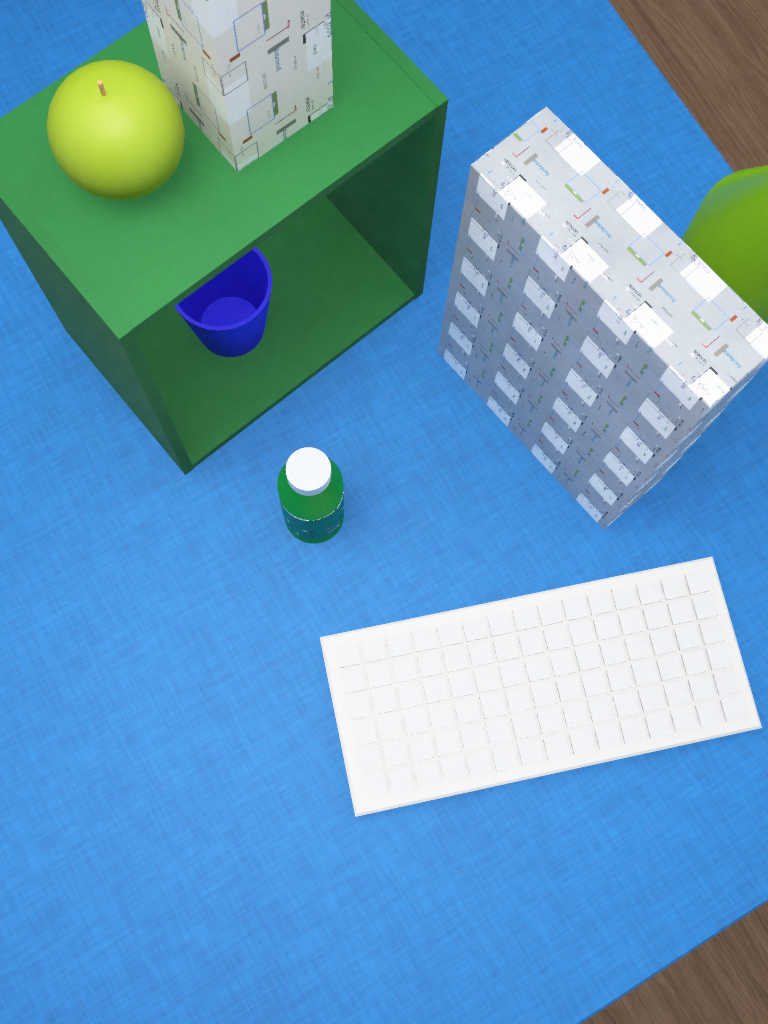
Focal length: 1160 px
the keyboard at (536,685) camera depth = 0.842 m
the box at (589,319) distance from lens = 0.670 m
the point at (381,582) distance to camera = 0.876 m
the cup at (231,306) depth from viewpoint = 0.917 m
the bottle at (311,496) distance from lens = 0.785 m
